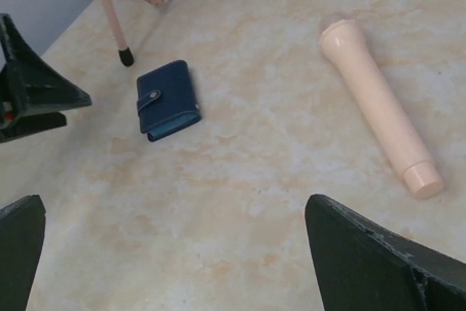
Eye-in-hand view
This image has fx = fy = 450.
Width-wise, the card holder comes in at 7.8 cm.
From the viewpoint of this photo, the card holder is 54.5 cm away.
